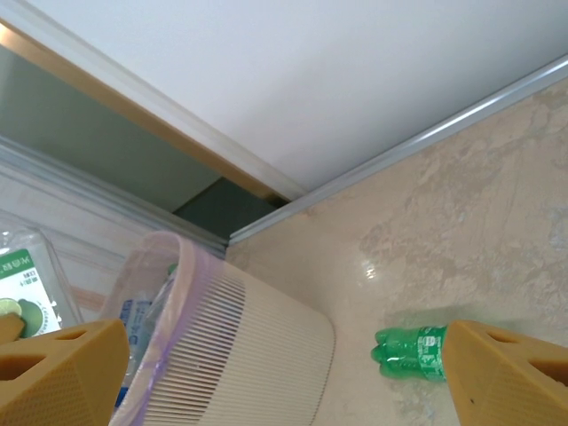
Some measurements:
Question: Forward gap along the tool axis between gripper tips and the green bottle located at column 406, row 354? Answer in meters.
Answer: ~0.23 meters

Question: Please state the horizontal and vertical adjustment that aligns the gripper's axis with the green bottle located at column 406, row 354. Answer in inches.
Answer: 6 inches right; 10 inches down

